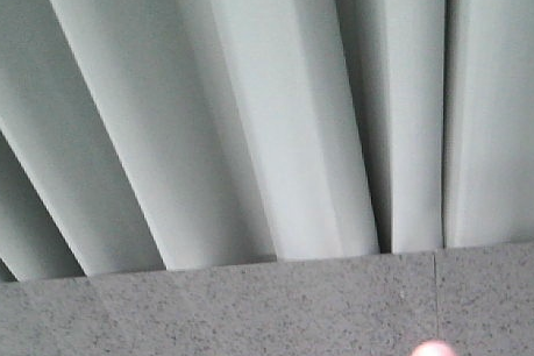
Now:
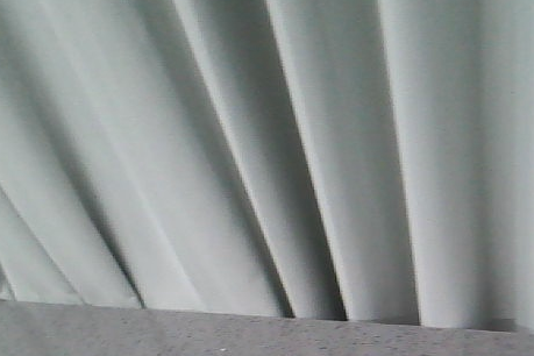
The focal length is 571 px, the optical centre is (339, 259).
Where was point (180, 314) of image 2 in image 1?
out of view
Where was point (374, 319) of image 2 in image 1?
[112, 272]
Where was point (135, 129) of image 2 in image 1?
out of view
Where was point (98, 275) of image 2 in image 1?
out of view
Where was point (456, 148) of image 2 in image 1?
[148, 50]
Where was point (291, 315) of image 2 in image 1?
[14, 281]
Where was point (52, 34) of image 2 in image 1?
out of view
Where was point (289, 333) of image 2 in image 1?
[2, 301]
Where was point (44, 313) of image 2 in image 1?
out of view
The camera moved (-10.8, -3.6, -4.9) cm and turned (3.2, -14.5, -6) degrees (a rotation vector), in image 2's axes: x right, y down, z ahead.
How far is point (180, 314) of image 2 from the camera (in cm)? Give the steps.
In image 1: out of view, so can't triangulate
Estimated depth ≈ 68.5 cm
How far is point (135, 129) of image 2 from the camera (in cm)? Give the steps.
In image 1: out of view, so can't triangulate
Estimated depth ≈ 53.4 cm
